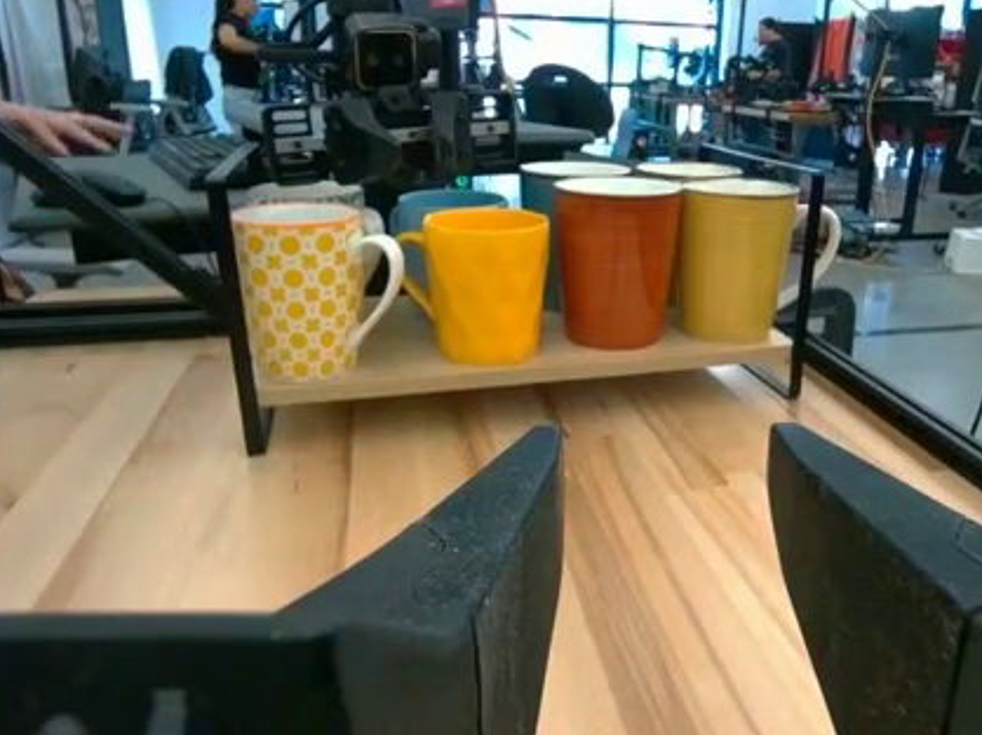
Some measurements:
(1) How far to the side of the end effector does the yellow mug at pixel [485, 245] lie? Reply in plain English.
Solution: Relative to the jaws, the side-to-side position of the yellow mug at pixel [485, 245] is 89 mm to the left.
(2) How much does the wrist need to advance for the fingertips to be even with the yellow mug at pixel [485, 245]? Reply in plain English.
Solution: The gripper's remaining advance to be level with the yellow mug at pixel [485, 245] is 392 mm.
